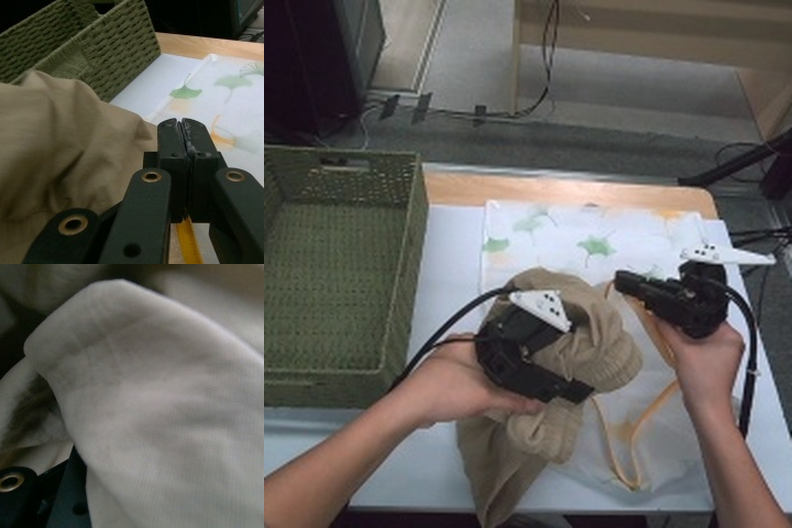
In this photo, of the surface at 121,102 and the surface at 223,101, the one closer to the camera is the surface at 223,101.
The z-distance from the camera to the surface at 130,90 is 422 mm.
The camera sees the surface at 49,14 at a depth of 551 mm.
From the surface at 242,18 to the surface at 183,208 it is 1843 mm.
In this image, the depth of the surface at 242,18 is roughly 1557 mm.
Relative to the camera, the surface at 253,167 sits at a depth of 239 mm.
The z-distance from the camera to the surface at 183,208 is 82 mm.
